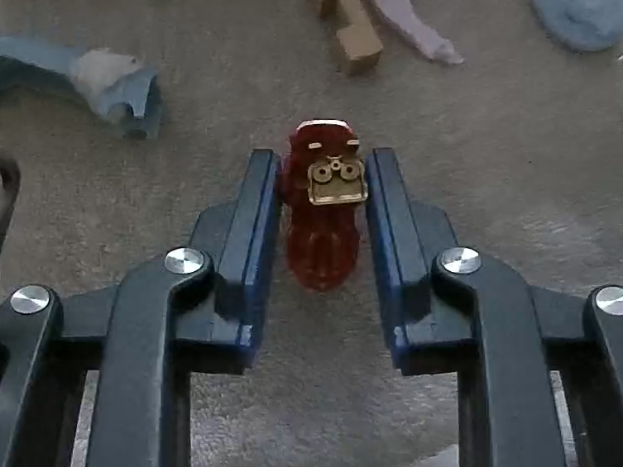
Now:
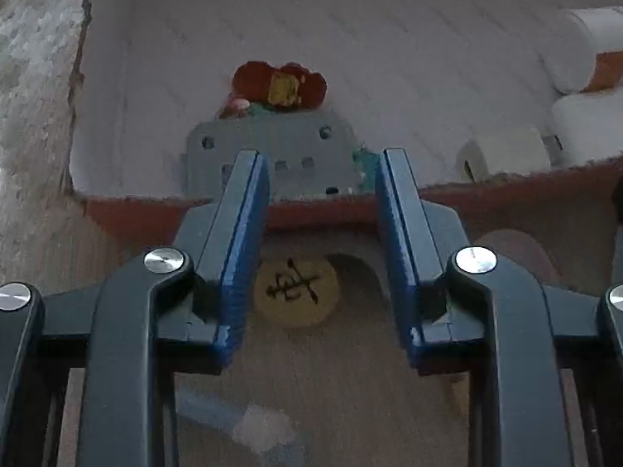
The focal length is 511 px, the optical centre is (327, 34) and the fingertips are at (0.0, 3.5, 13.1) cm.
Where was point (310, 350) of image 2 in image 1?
[175, 7]
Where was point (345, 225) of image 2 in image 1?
out of view
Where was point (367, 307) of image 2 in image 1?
out of view
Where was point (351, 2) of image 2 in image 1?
out of view
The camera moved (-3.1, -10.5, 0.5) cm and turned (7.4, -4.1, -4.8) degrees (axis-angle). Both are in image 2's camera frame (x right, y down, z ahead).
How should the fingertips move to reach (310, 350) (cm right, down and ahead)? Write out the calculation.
Match in image 1: (175, 7)
Lens distortion: too large to triangulate
Depth by eye ≈ 15.9 cm
Right of the camera ≈ -0.6 cm
Down from the camera ≈ 11.4 cm
From the fingertips = (right, down, depth) - fingertips = (-0.6, 11.4, 15.9) - (0.0, 3.5, 13.1) = (-0.6, 7.9, 2.8) cm
Between the fingers? no
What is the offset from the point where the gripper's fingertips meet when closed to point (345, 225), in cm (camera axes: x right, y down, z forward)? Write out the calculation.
Match in image 1: out of view, so can't triangulate
Depth by eye ≈ 16.9 cm
Right of the camera ≈ 0.6 cm
Down from the camera ≈ 6.6 cm
From the fingertips = (right, down, depth) - fingertips = (0.6, 6.6, 16.9) - (0.0, 3.5, 13.1) = (0.6, 3.1, 3.8) cm
Between the fingers? no
